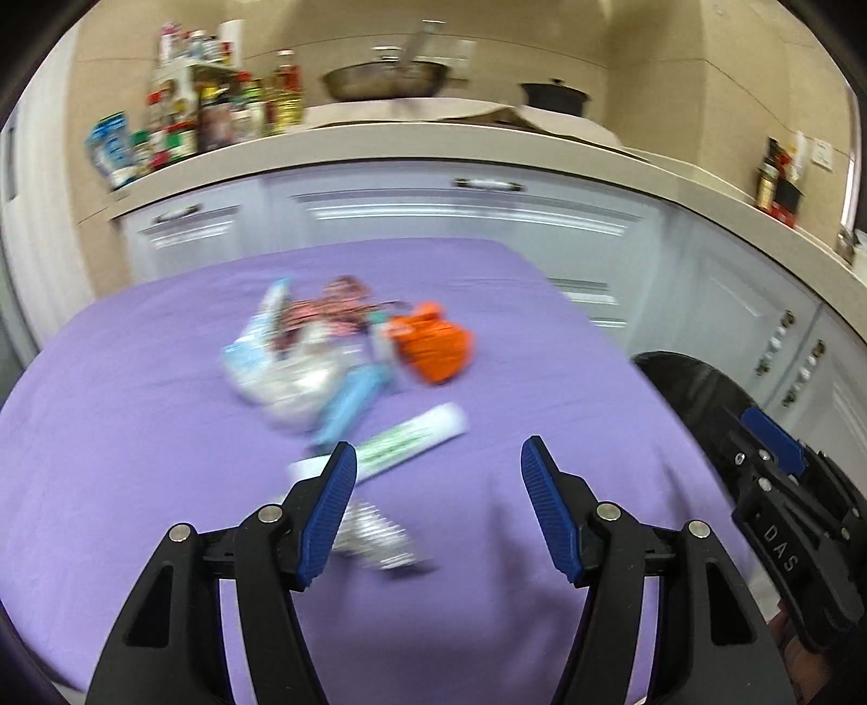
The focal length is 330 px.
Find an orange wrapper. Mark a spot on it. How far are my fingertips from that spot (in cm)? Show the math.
Where the fingertips would meet: pixel (437, 451), depth ≈ 13.1 cm
Orange wrapper: pixel (433, 350), depth ≈ 21.1 cm
Ahead = object depth − fingertip depth = 21.1 − 13.1 = 8.0 cm
Right of the fingertips ≈ -0.3 cm
Down from the fingertips ≈ -4.4 cm
Distance = √(ahead² + right² + down²) = √(8.0² + (-0.3)² + (-4.4)²) = 9.1 cm
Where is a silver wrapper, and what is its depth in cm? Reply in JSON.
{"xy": [374, 534], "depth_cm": 13.0}
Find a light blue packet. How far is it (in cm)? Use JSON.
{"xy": [351, 401], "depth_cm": 19.3}
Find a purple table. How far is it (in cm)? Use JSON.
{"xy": [162, 461], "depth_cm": 15.3}
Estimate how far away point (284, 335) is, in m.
0.237
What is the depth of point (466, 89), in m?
0.781
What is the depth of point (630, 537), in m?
0.063
